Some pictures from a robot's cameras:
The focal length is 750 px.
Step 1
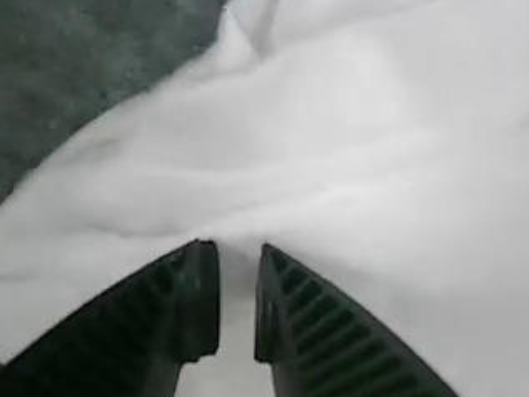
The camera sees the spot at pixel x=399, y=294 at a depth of 14 cm.
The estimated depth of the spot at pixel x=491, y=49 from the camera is 13 cm.
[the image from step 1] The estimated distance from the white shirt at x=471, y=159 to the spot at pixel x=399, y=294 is 3 cm.
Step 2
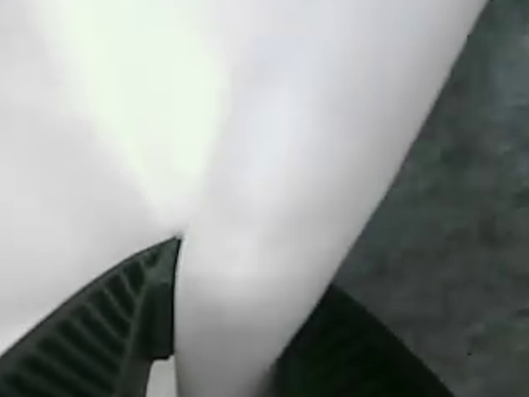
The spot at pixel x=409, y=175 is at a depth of 14 cm.
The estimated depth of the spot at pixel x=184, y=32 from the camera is 12 cm.
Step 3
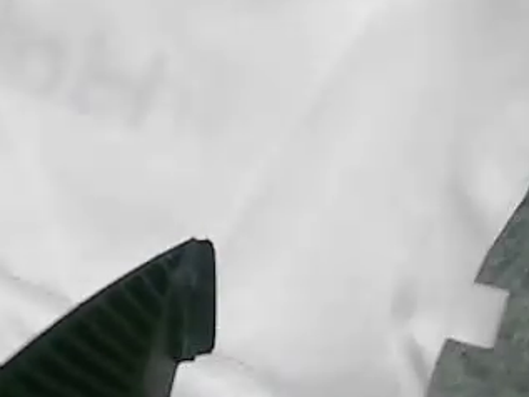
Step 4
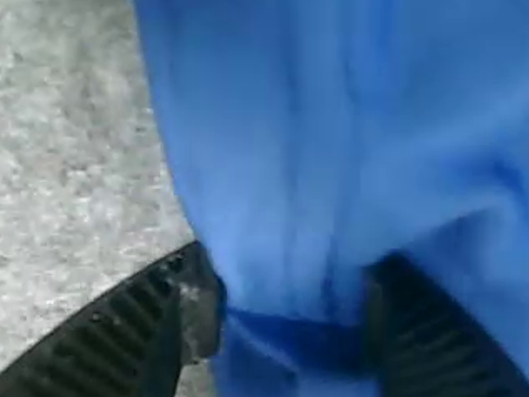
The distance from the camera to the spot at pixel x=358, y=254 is 11 cm.
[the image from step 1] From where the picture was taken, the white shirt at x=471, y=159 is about 14 cm away.
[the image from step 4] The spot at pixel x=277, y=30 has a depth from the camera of 9 cm.
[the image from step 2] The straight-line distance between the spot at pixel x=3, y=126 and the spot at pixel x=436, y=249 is 8 cm.
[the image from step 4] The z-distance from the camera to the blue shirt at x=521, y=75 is 10 cm.
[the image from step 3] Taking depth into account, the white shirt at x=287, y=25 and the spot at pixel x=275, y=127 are 3 cm apart.
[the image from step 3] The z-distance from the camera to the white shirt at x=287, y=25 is 18 cm.
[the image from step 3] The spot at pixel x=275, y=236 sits 20 cm from the camera.
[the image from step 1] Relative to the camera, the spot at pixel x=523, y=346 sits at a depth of 15 cm.
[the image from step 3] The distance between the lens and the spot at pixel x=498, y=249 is 20 cm.
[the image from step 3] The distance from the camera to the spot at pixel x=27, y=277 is 22 cm.
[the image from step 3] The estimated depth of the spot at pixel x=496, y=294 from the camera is 20 cm.
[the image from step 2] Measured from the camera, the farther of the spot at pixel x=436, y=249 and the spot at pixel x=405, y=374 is the spot at pixel x=436, y=249.
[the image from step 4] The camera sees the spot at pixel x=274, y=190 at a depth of 11 cm.
